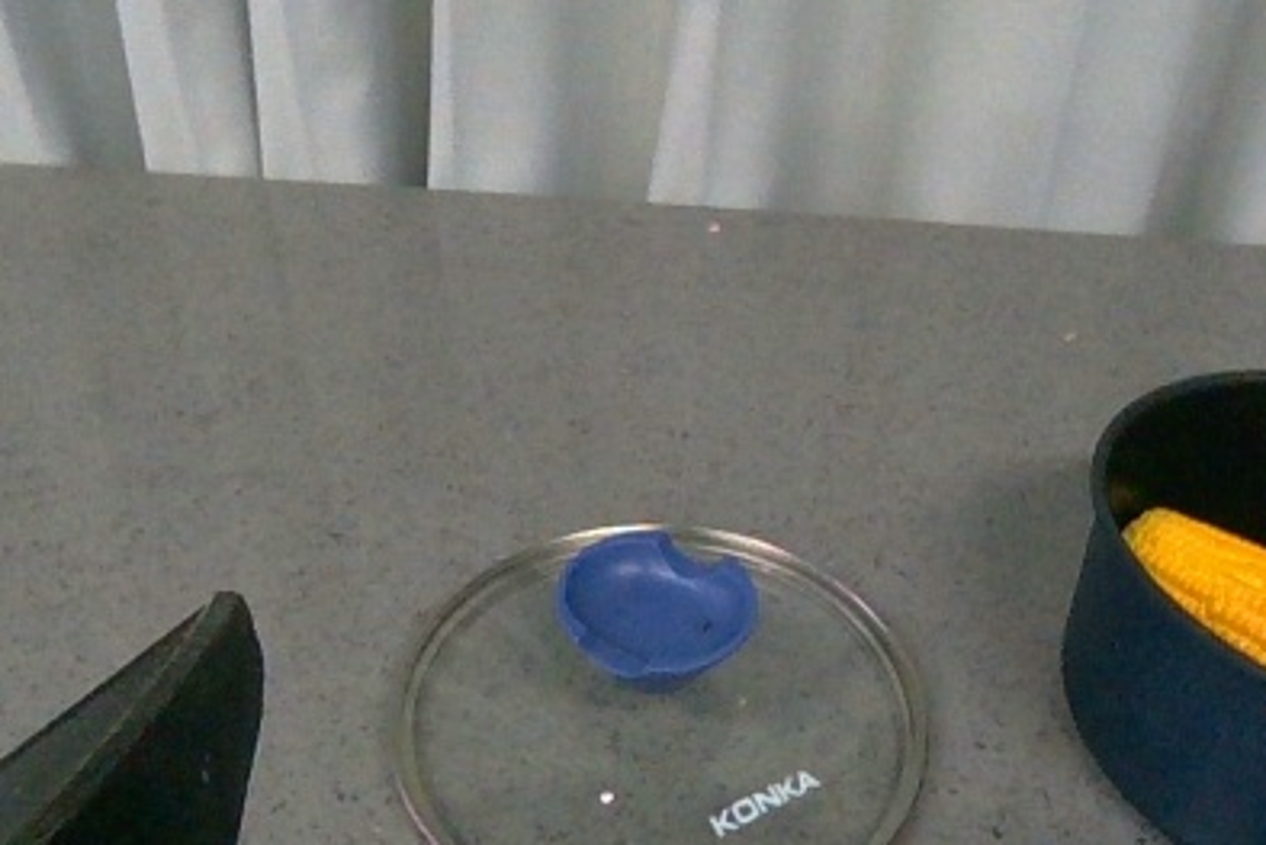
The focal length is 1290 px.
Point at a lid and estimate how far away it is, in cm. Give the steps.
Location: (686, 785)
Opposite edges: (396, 735), (927, 735)
Apparent size = 927 - 396 = 531 px
True size ≈ 16.6 cm
Depth = focal length · true size / apparent size = 1290 · 16.6 / 531 = 40.3 cm
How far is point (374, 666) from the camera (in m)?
0.43
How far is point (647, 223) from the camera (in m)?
0.73
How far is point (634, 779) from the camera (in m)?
0.39
